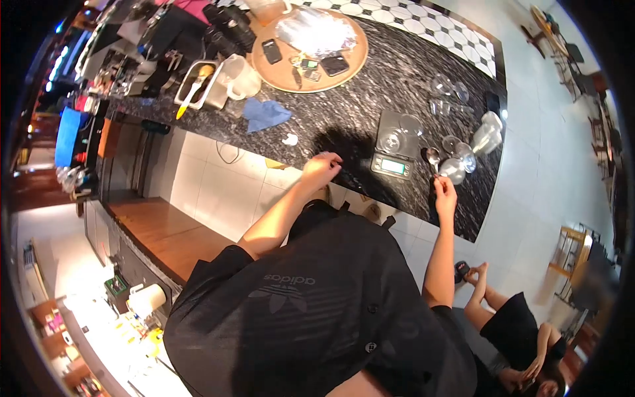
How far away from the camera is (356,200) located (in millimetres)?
1460

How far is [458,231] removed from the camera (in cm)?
56.2

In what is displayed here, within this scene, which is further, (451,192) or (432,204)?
(432,204)

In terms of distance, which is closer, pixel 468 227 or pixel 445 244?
pixel 445 244

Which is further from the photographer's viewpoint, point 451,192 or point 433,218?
point 433,218

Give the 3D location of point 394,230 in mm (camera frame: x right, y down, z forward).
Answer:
(560, 200, 1413)

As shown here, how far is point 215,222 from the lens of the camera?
164.9 centimetres

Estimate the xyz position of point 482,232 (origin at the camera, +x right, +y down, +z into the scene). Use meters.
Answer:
(1.432, 0.255, 1.334)

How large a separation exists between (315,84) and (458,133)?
50.6 cm

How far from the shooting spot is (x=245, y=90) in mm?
576

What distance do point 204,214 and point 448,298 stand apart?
1899 millimetres

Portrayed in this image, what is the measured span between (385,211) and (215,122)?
1177 millimetres

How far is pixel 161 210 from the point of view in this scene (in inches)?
65.50

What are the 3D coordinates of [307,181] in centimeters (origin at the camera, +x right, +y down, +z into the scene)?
(-2.6, -5.1, 48.1)

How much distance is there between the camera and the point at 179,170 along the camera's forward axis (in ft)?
5.521

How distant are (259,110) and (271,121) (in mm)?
58

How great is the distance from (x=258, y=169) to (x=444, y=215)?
53.31 inches

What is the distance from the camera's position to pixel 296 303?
0.615 feet

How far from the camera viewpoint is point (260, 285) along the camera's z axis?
0.210m

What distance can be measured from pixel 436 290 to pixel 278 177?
4.337ft

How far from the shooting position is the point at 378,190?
592 mm
